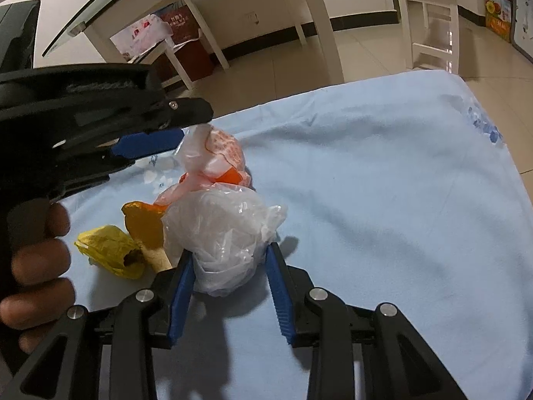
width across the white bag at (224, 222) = 5.3 cm
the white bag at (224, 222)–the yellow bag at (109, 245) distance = 11.0 cm
